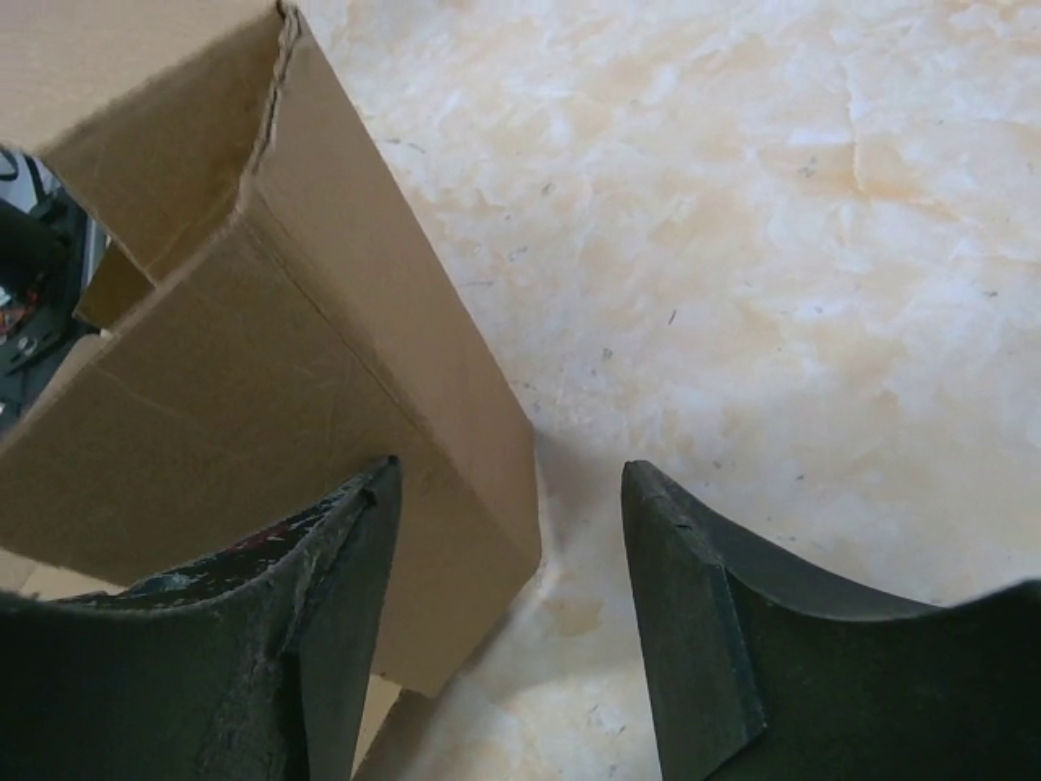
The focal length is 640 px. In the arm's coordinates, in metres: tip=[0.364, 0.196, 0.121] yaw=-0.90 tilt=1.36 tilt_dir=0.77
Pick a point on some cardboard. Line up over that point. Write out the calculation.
Cardboard: pixel (301, 342)
Where the gripper would land: (622, 568)
Error right in the image: about -0.016 m
Error up in the image: about 0.012 m
Image right, in the arm's axes = (cos(yaw), sin(yaw)) = (cos(-0.90), sin(-0.90)) = (0.622, -0.783)
Image up, in the arm's axes = (-sin(yaw), cos(yaw)) = (0.783, 0.622)
Move = error right * image right + error up * image up = -0.016 * (0.622, -0.783) + 0.012 * (0.783, 0.622) = (-0.001, 0.020) m
New position = tip + move = (0.364, 0.196) + (-0.001, 0.020) = (0.363, 0.216) m
Distance to move = sqrt((-0.001)^2 + 0.020^2) = 0.02002 m
Lined up to begin with (within 0.02 m)? 0.02002 >= 0.02, so no
